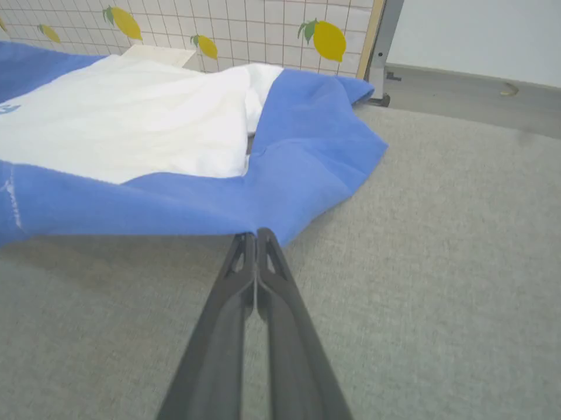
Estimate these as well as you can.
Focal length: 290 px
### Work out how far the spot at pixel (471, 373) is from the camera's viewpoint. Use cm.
It's 16.8 cm away.

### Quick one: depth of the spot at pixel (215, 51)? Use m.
It's roughly 0.787 m from the lens.

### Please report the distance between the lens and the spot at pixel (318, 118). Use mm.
That's 259 mm.

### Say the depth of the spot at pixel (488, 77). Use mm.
That's 859 mm.

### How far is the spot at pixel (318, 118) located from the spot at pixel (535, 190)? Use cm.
Somewhere around 18.5 cm.

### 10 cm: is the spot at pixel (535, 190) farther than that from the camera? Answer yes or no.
yes

